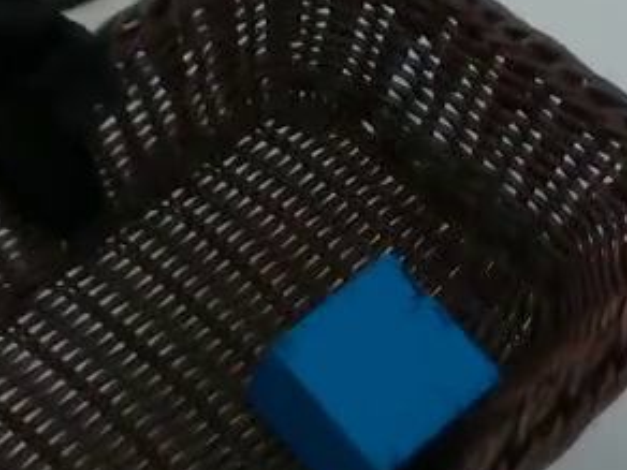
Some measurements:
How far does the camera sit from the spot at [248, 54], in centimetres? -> Depth: 51.5 cm.
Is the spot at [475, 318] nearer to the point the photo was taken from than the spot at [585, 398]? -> no
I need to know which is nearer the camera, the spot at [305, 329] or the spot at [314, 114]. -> The spot at [305, 329], I think.
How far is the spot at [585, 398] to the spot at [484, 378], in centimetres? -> Somewhere around 3.1 cm.
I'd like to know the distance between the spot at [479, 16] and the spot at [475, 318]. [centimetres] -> Just about 11.1 cm.
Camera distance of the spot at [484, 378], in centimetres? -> 42.5 cm, roughly.
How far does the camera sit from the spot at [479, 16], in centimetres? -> Roughly 48.0 cm.
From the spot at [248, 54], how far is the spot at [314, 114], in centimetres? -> Somewhere around 4.1 cm.
